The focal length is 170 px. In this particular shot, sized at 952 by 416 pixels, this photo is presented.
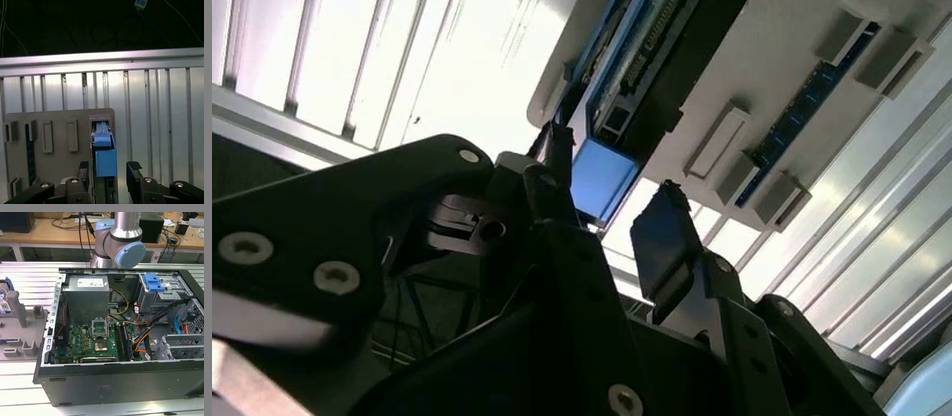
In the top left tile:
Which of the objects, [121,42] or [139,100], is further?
[121,42]

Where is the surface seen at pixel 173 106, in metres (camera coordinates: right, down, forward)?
(0.140, 0.010, 0.331)

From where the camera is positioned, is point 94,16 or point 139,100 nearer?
point 139,100

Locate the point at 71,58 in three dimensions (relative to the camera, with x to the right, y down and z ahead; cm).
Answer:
(-5.8, -8.2, 32.0)

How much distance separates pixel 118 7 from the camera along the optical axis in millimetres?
1141

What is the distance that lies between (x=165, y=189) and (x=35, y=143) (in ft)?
0.86

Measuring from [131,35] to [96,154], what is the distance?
43.81 inches

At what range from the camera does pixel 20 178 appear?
0.31 metres

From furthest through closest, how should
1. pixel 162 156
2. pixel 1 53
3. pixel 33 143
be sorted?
pixel 1 53 > pixel 162 156 > pixel 33 143

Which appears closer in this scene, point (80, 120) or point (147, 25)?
point (80, 120)

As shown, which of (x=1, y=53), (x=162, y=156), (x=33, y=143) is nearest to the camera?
(x=33, y=143)

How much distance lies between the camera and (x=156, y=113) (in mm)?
331

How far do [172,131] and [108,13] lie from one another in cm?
104.4

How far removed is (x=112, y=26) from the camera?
113.7cm

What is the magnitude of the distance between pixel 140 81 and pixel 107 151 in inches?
7.75

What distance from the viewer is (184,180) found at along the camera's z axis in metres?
0.34

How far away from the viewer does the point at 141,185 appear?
0.10m

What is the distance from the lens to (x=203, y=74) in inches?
13.05

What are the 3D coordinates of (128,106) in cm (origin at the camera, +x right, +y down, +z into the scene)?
(5.2, 1.0, 33.0)

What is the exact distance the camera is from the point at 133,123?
330 millimetres

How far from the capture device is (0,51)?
3.691 feet

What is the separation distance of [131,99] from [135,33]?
94.4 centimetres

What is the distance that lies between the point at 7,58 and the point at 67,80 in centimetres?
12.1
